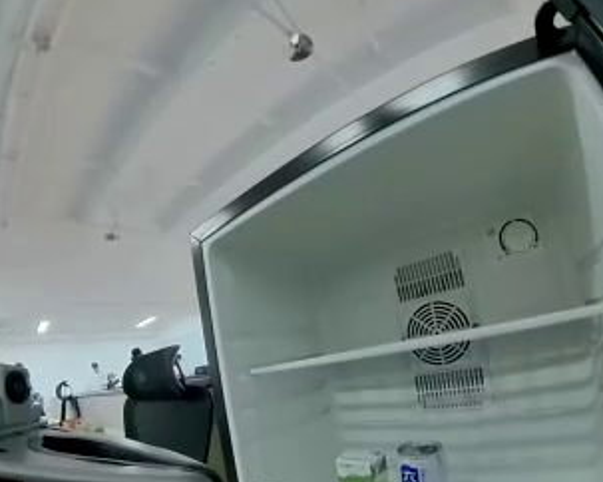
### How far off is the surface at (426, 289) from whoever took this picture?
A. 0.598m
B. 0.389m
B. 0.389m

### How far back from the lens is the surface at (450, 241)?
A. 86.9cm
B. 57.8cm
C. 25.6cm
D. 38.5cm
D. 38.5cm

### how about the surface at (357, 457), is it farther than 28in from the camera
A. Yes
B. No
B. No

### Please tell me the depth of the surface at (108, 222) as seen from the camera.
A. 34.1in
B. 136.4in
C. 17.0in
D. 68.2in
B. 136.4in

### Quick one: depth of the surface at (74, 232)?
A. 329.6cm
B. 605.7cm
A. 329.6cm

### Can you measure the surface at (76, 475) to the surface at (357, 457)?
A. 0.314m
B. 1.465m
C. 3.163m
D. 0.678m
A. 0.314m

